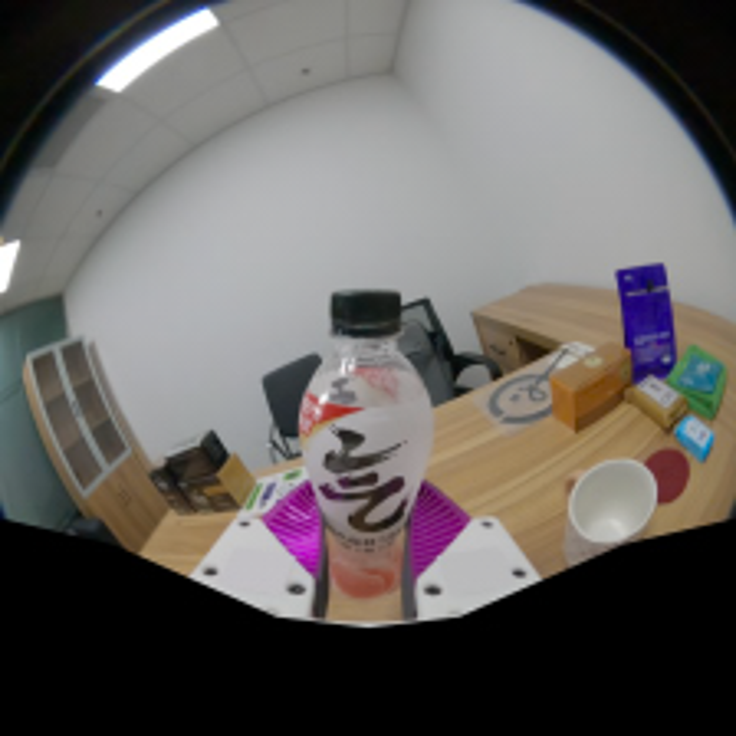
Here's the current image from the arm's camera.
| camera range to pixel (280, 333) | 165 centimeters |
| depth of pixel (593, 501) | 18 centimeters |
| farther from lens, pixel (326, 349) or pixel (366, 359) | pixel (326, 349) |
